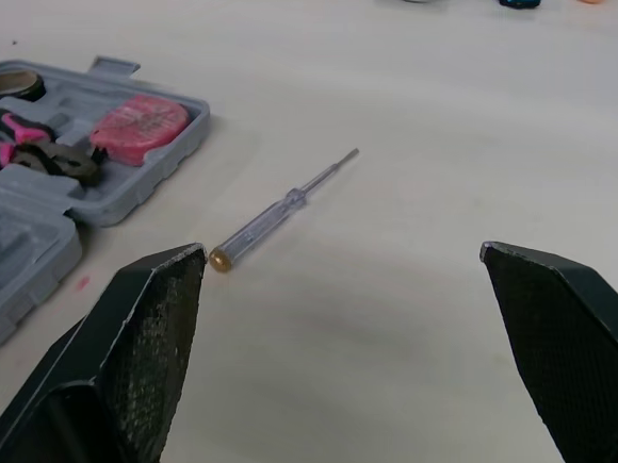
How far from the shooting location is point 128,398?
6.1cm

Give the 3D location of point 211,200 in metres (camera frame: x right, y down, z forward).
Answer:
(-0.058, -0.019, 0.249)

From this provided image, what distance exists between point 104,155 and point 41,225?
6.6 centimetres

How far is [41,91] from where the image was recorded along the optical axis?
314 mm

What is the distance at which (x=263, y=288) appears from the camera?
0.682 feet

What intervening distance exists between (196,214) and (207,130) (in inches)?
3.01

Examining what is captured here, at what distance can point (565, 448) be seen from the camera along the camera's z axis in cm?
7.1

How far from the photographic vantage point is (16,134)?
0.260 meters

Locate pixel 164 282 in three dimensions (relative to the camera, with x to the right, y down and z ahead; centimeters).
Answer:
(-2.6, 0.9, 7.6)

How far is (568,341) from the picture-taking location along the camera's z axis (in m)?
0.070

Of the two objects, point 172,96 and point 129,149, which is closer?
point 129,149

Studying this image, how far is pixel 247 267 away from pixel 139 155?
10.6 cm

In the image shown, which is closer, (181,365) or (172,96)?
(181,365)

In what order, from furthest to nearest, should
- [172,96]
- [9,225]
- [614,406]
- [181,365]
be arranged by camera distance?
[172,96] > [9,225] > [181,365] > [614,406]

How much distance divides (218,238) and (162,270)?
0.513 feet

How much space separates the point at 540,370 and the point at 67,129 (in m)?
0.308

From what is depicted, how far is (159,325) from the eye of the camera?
7.2cm

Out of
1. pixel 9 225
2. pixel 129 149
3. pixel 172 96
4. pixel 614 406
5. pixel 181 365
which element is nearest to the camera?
pixel 614 406

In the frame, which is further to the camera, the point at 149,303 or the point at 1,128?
the point at 1,128

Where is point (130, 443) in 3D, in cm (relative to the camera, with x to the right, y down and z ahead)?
(-2.7, 3.2, 6.1)

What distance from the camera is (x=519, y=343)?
0.087 m

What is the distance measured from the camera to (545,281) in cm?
7.7
